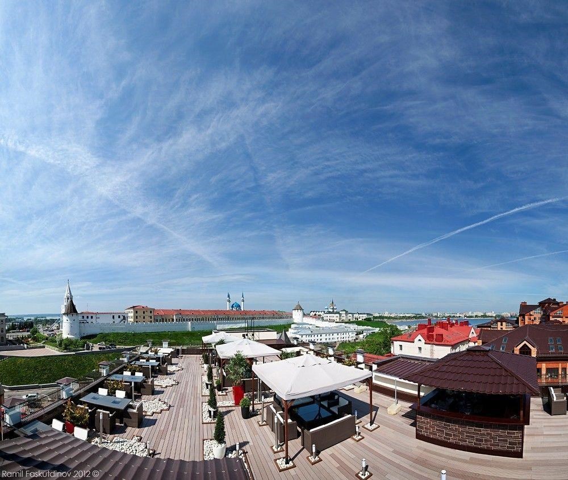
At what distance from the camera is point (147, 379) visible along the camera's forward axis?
14516 mm

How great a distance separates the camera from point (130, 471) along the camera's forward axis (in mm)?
4254

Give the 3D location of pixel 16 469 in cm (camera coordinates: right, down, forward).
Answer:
(-316, 272, 351)

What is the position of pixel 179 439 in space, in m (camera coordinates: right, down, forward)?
(-2.88, 5.51, 8.19)

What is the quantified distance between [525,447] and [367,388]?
237 inches

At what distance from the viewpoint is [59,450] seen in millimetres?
4469

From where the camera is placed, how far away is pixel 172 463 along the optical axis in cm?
473

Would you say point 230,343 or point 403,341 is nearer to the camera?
point 230,343

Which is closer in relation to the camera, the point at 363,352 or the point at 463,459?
the point at 463,459

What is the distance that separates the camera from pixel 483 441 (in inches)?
284

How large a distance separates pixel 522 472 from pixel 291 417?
541 centimetres

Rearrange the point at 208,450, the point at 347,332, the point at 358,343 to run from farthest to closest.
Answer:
the point at 347,332, the point at 358,343, the point at 208,450

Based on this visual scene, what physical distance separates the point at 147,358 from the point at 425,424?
53.4 feet

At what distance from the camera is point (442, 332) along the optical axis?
29.5 meters

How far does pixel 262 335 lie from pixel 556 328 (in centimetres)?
2665

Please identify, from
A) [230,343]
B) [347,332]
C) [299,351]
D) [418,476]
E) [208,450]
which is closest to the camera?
[418,476]

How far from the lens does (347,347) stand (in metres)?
50.5

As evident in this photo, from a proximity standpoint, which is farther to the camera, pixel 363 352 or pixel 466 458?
pixel 363 352

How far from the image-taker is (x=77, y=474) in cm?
383

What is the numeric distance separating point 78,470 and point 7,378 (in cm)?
3980

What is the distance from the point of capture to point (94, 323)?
2672 inches

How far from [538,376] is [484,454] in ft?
32.7

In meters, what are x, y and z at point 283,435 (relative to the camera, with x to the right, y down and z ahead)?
(-0.01, 5.31, 8.04)
